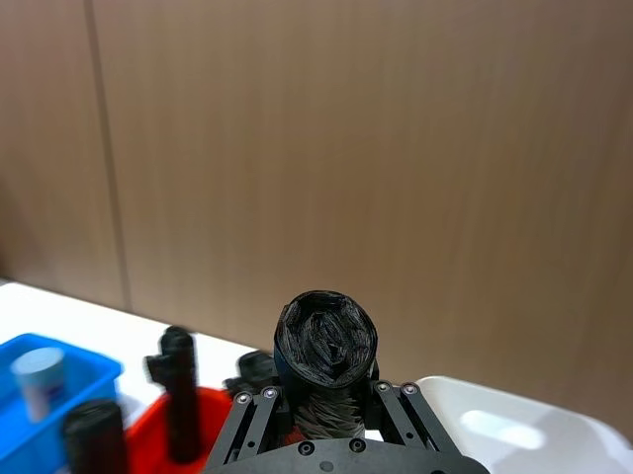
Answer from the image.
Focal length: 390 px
please estimate depth for the spot at pixel [17, 155]
I need it in mm. Answer: About 692 mm.
Give me the direct distance from the spot at pixel [17, 155] to the spot at pixel [351, 351]. I need it in mm. Answer: About 802 mm.
The spot at pixel [351, 351] — depth (mm)? Answer: About 134 mm.
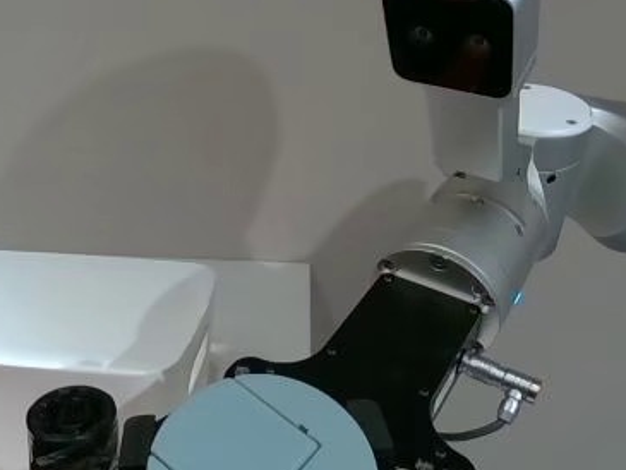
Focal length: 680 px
please estimate depth for the spot at pixel [38, 448]
I need it in mm. Answer: About 284 mm.
Give me the direct distance from the spot at pixel [369, 170] to the spot at pixel [182, 62]. I need it in mm. Answer: About 274 mm.
The spot at pixel [28, 325] — depth (mm)? Answer: About 627 mm.
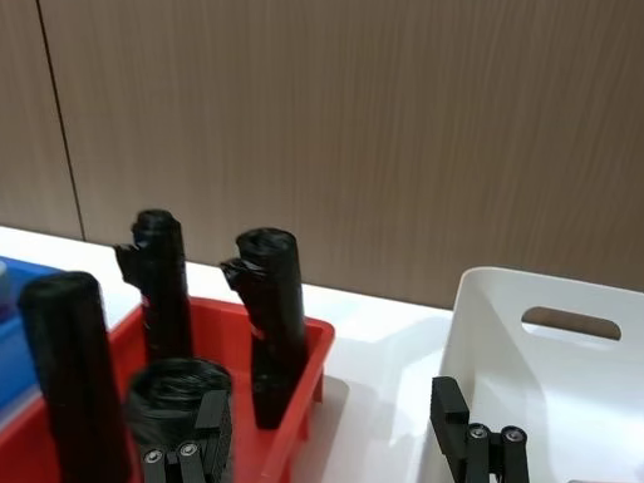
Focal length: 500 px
please estimate depth for the spot at pixel [160, 153]
I need it in mm. Answer: About 617 mm.
Give me the direct distance from the spot at pixel [536, 118] to the spot at pixel [1, 157]. I need it in mm. Answer: About 697 mm.
The spot at pixel [443, 164] — depth (mm)? Answer: About 520 mm.
